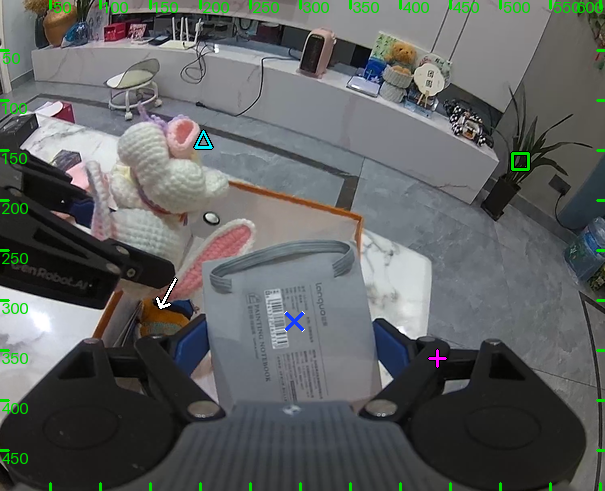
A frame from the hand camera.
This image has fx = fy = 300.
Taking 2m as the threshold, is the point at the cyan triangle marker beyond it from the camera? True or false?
False.
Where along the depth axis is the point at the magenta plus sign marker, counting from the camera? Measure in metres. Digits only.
0.079
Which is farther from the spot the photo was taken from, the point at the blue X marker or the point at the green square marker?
point at the green square marker
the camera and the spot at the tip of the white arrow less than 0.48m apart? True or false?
True.
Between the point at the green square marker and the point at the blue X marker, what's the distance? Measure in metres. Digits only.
1.636
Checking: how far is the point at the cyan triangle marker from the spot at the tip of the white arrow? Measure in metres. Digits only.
1.179
